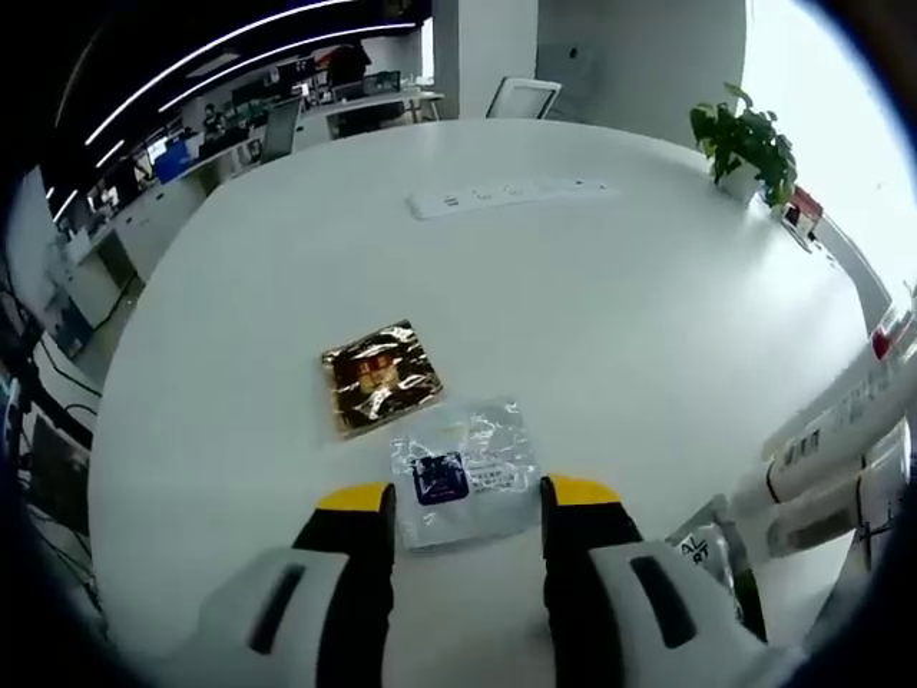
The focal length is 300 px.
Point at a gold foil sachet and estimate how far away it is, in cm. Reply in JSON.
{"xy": [378, 376], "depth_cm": 17.3}
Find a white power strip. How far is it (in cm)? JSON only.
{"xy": [510, 195], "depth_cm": 33.1}
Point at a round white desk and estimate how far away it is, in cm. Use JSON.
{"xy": [601, 314], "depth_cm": 20.6}
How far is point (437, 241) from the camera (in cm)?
26.4
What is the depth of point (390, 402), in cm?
16.3
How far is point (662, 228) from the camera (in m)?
0.303
